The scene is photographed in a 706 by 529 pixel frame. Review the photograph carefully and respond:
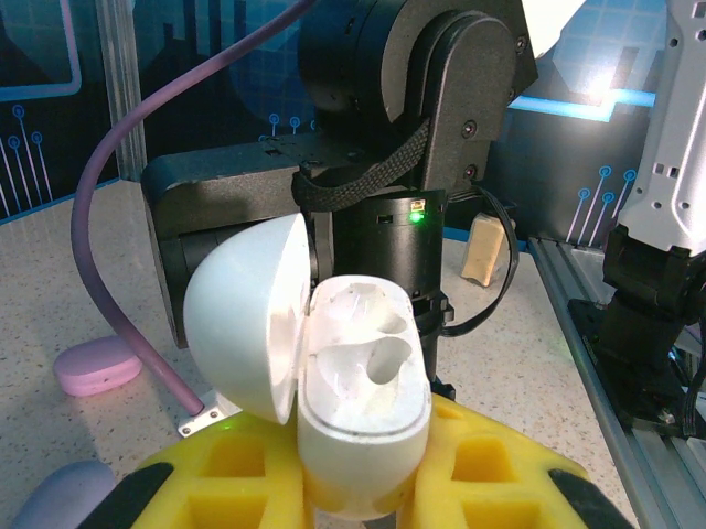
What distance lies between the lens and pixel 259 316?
2.15 inches

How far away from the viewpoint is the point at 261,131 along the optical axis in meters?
0.740

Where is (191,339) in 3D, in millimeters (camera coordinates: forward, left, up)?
(60, 23, -11)

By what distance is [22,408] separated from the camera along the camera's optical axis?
30.3 centimetres

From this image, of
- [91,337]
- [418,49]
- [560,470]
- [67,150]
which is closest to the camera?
[560,470]

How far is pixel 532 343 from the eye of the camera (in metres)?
0.445

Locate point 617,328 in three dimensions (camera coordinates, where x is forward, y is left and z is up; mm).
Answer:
(412, -256, -63)

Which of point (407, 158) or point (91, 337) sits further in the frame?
point (91, 337)

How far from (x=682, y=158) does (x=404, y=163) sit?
0.894ft

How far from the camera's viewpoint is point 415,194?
0.172 metres

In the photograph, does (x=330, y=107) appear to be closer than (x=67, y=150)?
Yes

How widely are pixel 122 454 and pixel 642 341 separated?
0.442 meters

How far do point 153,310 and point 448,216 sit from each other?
0.491m

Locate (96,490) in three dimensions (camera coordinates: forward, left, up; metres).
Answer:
(0.231, 0.139, -0.123)

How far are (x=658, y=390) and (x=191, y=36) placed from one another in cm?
78.7

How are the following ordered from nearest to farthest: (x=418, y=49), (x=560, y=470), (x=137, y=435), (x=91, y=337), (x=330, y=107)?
(x=560, y=470) → (x=418, y=49) → (x=330, y=107) → (x=137, y=435) → (x=91, y=337)

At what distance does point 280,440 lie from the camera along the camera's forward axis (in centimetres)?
6.8

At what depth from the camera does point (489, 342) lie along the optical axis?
439mm

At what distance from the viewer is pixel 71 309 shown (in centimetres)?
41.1

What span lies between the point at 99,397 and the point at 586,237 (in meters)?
0.703

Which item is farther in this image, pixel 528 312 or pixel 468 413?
pixel 528 312

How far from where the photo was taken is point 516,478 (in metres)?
0.060

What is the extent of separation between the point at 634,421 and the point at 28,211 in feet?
2.579
